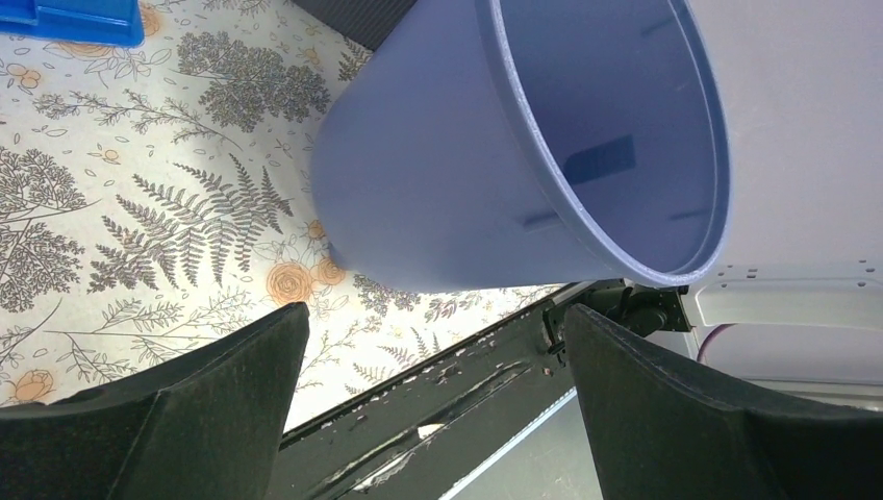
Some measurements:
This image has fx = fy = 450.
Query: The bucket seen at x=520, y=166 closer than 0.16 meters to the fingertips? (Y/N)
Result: Y
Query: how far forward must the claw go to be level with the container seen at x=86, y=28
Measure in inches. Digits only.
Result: 9.5
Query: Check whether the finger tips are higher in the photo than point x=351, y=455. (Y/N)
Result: Y
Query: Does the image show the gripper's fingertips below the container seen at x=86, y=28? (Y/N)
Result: Y
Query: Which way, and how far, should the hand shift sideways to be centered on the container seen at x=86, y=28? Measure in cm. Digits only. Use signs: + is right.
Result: -25.0
